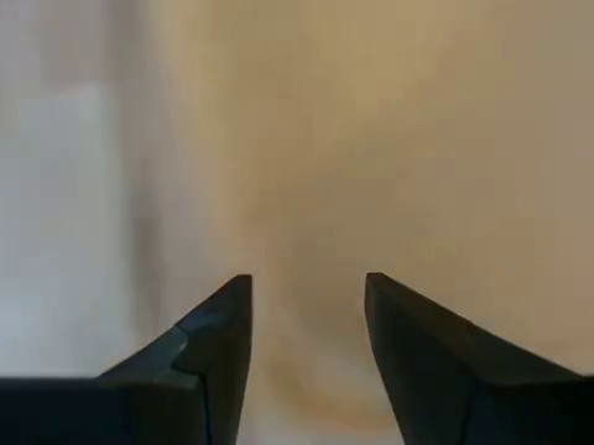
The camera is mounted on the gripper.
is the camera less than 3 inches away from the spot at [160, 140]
no

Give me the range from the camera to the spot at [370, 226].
6.1 inches

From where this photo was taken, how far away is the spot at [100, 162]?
6.5 inches

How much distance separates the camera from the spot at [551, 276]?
5.8 inches

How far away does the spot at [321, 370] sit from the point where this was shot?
6.0 inches

